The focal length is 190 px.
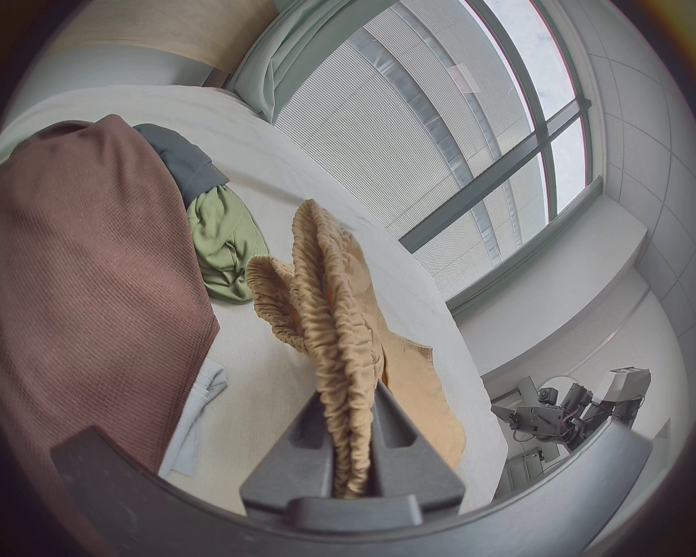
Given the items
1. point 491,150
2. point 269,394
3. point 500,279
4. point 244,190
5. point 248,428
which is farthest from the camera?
point 500,279

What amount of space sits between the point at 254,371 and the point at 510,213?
204.5 centimetres

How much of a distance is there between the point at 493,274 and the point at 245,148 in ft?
7.199

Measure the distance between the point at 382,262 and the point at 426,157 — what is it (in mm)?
936

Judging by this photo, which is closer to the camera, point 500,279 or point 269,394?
point 269,394

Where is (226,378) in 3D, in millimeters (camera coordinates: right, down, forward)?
(-99, 82, 127)

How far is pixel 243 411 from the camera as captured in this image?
11.9 centimetres

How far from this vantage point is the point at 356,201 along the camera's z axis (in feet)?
3.290

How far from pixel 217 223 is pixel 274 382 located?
0.164 meters

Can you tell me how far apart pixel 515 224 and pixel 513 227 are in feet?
0.130

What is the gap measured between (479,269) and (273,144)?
2.042 meters

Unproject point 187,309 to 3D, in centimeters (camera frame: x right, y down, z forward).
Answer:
(-12.3, 2.4, 11.6)

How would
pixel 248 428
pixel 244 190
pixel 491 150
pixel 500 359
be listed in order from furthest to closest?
pixel 500 359 > pixel 491 150 > pixel 244 190 > pixel 248 428

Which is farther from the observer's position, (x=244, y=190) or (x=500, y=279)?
(x=500, y=279)

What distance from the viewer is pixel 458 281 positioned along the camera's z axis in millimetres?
1788

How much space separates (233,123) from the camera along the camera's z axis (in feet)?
1.320

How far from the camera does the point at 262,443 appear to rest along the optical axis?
0.113 metres

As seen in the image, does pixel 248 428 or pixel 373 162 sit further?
pixel 373 162

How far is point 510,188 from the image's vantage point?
1151 mm

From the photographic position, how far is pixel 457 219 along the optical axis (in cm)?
128.0

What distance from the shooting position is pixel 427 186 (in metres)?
1.197

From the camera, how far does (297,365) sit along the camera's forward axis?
0.185 metres

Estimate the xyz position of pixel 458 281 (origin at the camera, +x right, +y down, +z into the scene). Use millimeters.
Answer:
(1152, 28, 1787)
